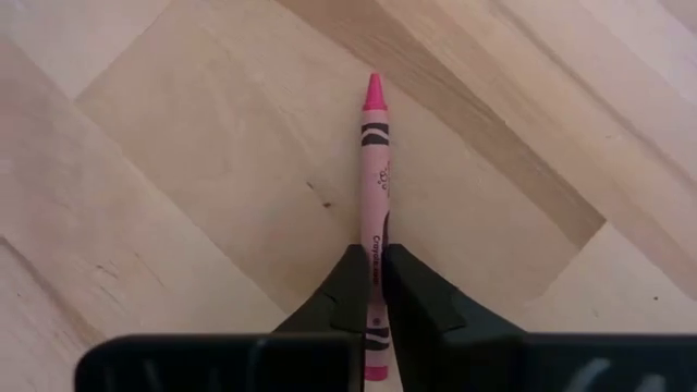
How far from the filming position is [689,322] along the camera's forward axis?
101 millimetres

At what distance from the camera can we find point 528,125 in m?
0.105

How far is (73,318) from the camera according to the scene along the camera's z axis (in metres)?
0.108

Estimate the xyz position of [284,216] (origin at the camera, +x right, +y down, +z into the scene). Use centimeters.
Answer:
(-1.8, 0.6, 10.7)

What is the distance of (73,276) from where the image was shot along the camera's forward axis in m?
0.108

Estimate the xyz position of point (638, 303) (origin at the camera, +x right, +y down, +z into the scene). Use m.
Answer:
(0.085, 0.031, 0.102)

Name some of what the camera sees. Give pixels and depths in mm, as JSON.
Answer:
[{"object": "pink crayon", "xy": [375, 186], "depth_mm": 102}]

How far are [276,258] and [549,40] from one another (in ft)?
0.345

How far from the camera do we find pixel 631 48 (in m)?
0.104

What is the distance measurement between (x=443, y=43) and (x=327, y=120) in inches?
1.67

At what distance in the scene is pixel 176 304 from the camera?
0.351 feet

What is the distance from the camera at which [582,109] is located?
0.342 feet

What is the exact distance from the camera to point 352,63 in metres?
0.107

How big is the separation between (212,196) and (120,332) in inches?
1.99

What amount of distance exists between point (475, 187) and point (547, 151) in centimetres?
2.4
